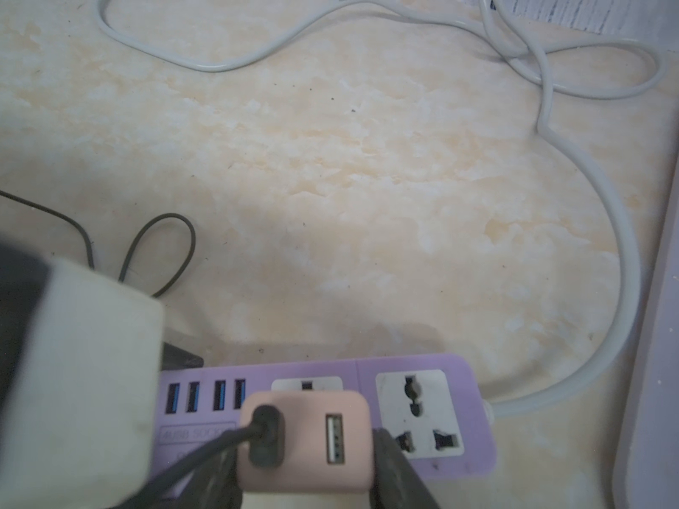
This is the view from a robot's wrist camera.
(1) In the approach direction, what's the distance between the fingertips and the power strip? Report lengths in cm.
Solution: 2.4
(2) Relative to my fingertips, how far to the side is the pale pink plug adapter? Report lengths in cm. Use signs: + is left.
Solution: -0.6
(3) Compared with the jaws, is the power strip on the left or the right?
Solution: right
(4) distance camera the pale pink plug adapter
Report lengths in cm.
Solution: 7.5
